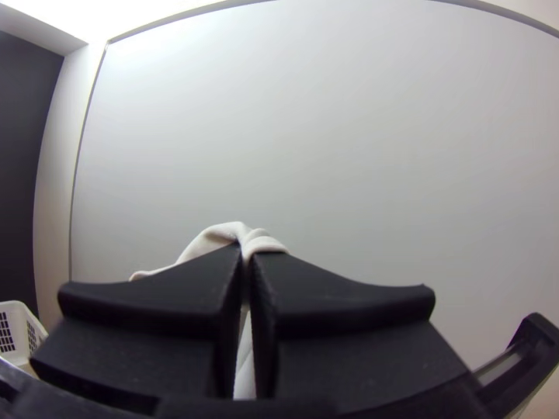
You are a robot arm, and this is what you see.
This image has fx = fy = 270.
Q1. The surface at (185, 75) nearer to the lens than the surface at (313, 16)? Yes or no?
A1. No.

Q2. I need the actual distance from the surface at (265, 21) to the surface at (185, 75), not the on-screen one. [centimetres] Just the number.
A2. 29.5

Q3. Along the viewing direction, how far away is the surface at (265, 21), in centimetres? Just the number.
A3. 62.2

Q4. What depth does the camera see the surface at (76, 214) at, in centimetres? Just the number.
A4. 88.9

